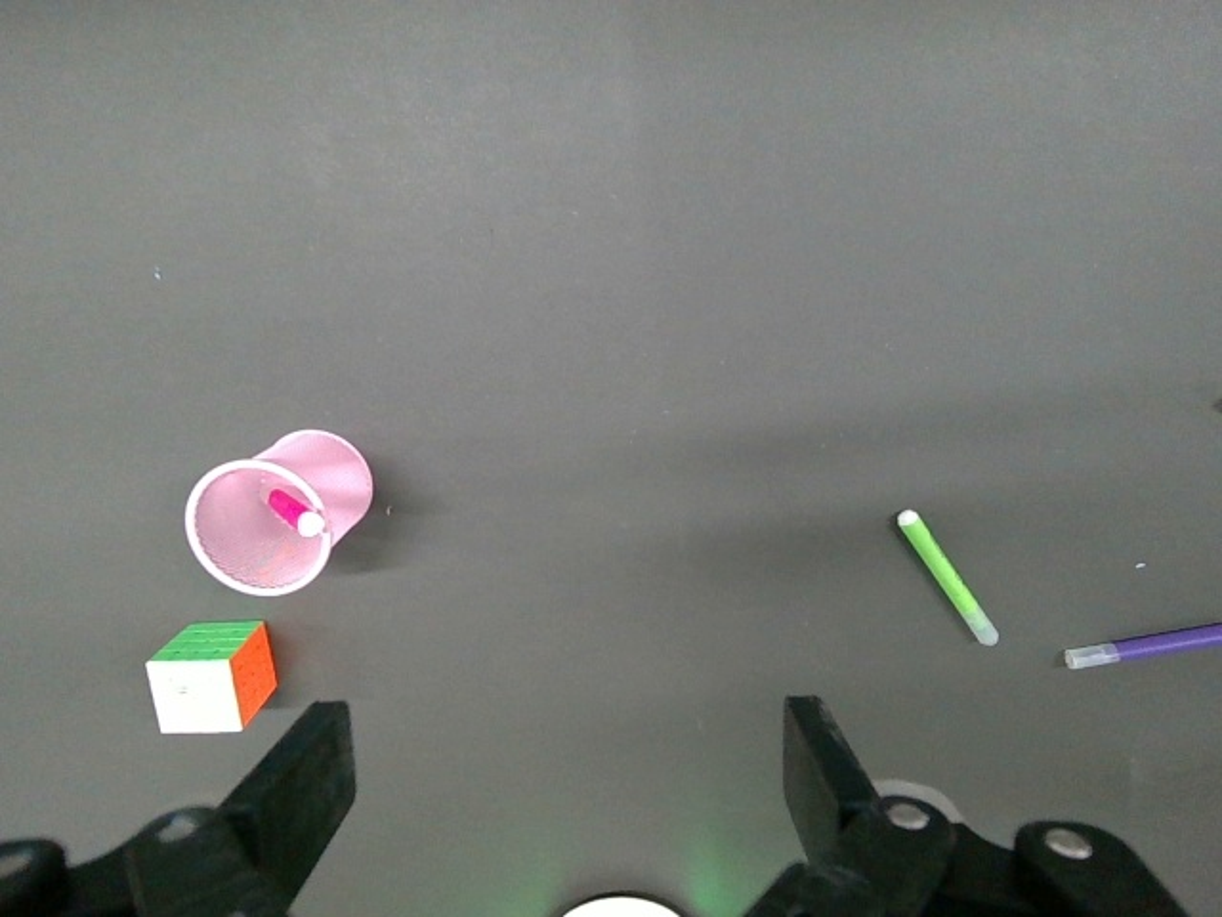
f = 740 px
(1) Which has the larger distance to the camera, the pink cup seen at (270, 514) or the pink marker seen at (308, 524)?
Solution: The pink cup is farther.
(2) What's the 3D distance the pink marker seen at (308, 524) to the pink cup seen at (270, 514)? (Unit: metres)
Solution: Just about 0.105 metres.
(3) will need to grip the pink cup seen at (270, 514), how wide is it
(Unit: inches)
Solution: I'd say 3.3 inches.
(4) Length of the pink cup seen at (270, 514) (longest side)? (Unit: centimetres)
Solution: It's about 12.4 centimetres long.
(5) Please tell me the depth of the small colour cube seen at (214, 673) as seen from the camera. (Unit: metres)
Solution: I'd estimate 0.522 metres.
